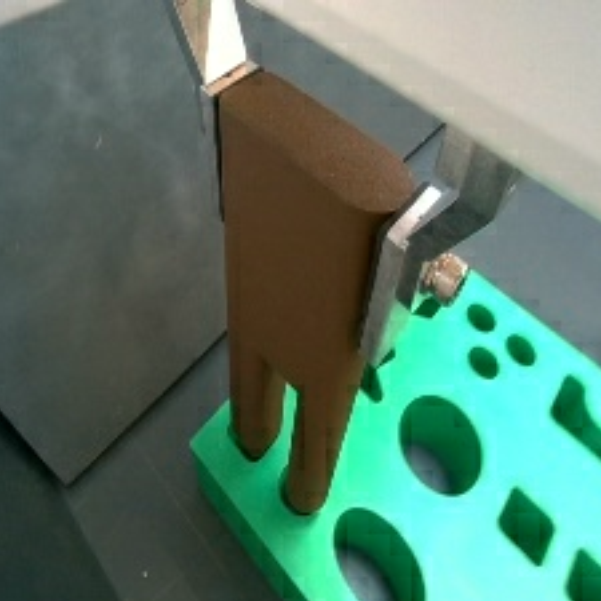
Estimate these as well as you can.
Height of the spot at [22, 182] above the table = 12.3 cm
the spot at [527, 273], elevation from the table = 0.0 cm
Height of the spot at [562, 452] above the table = 4.8 cm
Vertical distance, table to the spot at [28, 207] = 11.4 cm
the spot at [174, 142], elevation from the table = 10.3 cm
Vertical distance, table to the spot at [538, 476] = 4.8 cm
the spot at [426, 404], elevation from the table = 4.1 cm
